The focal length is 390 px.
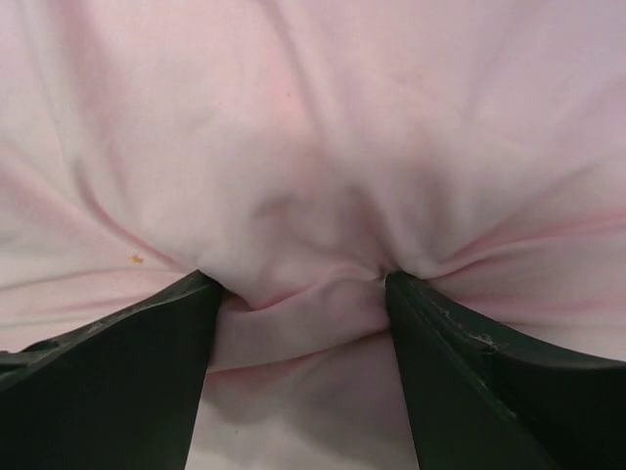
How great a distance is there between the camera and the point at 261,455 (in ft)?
0.488

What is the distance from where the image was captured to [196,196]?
13.0 centimetres

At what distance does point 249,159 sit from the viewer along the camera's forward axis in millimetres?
125

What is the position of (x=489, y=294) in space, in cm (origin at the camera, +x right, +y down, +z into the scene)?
(6.2, 2.1, 13.2)

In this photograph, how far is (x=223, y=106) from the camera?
0.125 metres

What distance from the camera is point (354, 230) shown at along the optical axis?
0.133m

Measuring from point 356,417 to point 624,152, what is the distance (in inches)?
5.04

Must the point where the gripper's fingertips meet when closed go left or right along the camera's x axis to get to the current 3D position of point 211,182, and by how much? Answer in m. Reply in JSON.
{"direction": "left", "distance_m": 0.030}

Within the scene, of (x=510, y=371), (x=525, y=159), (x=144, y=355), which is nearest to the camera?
(x=510, y=371)

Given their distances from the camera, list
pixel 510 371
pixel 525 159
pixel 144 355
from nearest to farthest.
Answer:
pixel 510 371
pixel 144 355
pixel 525 159

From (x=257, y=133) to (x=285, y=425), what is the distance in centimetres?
11.0

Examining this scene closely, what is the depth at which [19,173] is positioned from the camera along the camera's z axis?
14.3 centimetres

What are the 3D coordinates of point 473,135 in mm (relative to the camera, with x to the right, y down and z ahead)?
(52, -30, 121)

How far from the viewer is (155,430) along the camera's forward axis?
0.287ft

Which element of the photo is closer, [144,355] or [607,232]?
[144,355]

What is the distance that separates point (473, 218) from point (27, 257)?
163 millimetres

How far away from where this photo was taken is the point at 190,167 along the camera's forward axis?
0.130m

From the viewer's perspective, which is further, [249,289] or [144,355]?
[249,289]

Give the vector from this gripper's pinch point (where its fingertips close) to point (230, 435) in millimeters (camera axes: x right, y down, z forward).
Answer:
(-29, 61, 0)

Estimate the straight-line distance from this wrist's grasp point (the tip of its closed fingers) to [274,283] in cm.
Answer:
1.6

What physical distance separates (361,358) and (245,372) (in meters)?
0.045

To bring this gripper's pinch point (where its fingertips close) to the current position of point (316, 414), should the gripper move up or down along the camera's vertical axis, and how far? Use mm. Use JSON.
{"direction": "down", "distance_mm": 51}

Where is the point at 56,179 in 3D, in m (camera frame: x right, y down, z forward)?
(-0.095, -0.019, 0.142)

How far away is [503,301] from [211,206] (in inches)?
4.13

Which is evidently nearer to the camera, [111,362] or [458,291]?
[111,362]

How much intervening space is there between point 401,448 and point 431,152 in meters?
0.110

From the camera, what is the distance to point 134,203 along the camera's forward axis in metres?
0.137
